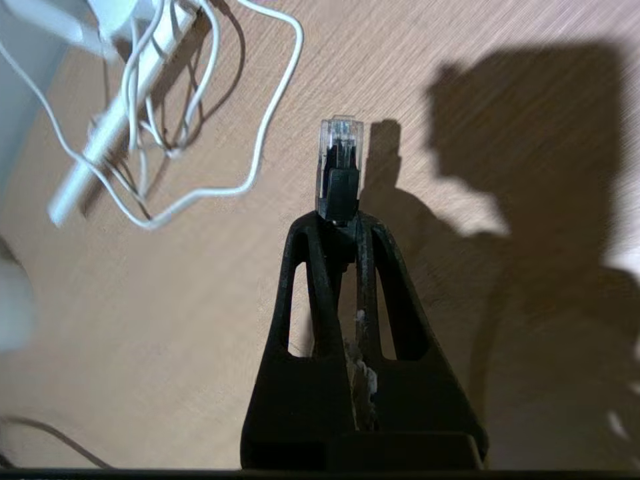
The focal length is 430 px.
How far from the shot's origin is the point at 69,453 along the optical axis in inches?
13.03

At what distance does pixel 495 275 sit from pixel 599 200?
0.038m

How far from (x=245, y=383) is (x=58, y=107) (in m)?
0.303

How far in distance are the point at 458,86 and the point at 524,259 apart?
0.065m

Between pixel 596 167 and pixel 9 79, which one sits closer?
pixel 596 167

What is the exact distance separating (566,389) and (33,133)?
452mm

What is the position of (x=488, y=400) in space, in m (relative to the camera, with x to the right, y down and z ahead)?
(0.057, 0.055, 0.149)

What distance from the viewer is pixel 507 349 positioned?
146mm

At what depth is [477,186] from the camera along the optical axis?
152 mm

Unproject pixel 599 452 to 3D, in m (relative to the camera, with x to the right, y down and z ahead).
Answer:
(0.083, 0.063, 0.130)

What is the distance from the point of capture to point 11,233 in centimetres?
42.4

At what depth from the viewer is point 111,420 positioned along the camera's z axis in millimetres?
293

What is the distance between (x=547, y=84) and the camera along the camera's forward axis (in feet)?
0.458

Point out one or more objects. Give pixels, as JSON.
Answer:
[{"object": "ethernet cable", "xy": [338, 180]}]

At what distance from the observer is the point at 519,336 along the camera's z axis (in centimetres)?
14.4

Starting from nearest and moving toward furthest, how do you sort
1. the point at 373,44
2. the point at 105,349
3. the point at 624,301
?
the point at 624,301 < the point at 373,44 < the point at 105,349

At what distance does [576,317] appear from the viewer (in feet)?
0.443
